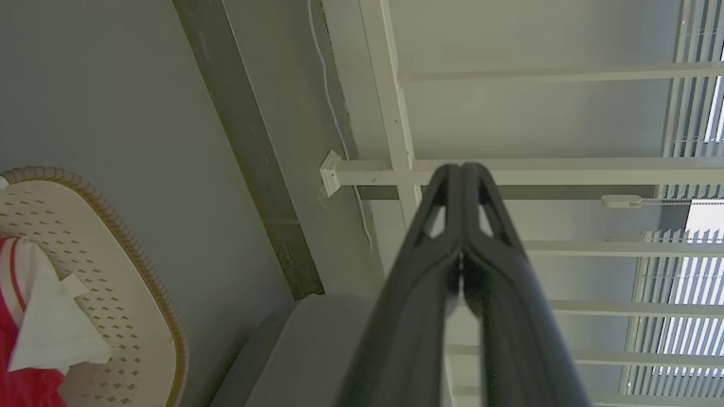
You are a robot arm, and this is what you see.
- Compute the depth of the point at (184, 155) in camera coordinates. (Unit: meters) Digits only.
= 0.704
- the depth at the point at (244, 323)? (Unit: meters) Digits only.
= 0.858
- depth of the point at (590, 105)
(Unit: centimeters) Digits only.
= 94.1
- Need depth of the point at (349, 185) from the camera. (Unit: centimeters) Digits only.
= 109.3
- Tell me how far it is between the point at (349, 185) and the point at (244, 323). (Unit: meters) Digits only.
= 0.379
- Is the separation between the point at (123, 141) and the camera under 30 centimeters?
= No
